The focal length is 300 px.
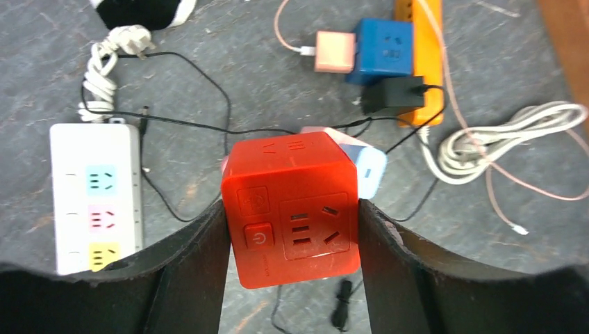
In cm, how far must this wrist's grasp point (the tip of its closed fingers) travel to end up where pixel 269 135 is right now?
22.7

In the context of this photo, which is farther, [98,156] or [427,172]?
[427,172]

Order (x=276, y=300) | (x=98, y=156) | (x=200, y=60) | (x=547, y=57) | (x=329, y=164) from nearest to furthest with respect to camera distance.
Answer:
(x=329, y=164) < (x=98, y=156) < (x=200, y=60) < (x=276, y=300) < (x=547, y=57)

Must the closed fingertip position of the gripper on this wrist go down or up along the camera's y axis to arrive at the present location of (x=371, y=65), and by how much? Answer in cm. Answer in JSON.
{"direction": "up", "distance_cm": 12.7}

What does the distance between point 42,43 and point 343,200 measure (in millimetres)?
394

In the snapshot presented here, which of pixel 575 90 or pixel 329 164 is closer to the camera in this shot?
pixel 329 164

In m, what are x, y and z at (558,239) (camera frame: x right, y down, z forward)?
(0.372, 0.103, 0.427)

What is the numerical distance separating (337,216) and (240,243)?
0.145 feet

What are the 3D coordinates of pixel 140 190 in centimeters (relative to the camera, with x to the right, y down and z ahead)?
(-18.3, 2.6, 34.5)

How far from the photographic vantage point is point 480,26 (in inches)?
15.52

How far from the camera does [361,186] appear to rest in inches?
9.79

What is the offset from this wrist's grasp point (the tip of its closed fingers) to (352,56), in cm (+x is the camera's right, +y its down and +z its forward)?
(6.1, -14.2, 18.4)

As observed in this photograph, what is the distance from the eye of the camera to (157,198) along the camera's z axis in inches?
13.93

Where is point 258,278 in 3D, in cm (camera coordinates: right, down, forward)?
(-1.9, 5.2, 14.0)

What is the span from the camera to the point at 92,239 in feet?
1.046

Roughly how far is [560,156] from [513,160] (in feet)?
0.241

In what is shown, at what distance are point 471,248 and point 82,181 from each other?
0.485 m

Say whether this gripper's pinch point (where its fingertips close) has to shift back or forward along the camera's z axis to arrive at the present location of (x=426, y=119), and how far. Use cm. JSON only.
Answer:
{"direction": "forward", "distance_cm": 17.8}

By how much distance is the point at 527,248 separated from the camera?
16.61 inches

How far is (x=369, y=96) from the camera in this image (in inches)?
13.34

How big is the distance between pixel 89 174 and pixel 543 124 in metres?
0.537

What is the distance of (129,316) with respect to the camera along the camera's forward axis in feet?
0.185

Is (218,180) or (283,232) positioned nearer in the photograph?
(283,232)

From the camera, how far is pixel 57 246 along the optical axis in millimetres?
315

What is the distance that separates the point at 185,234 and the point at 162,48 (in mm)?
318

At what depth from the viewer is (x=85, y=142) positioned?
31.3 centimetres

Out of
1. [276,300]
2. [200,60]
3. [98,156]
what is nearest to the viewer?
[98,156]
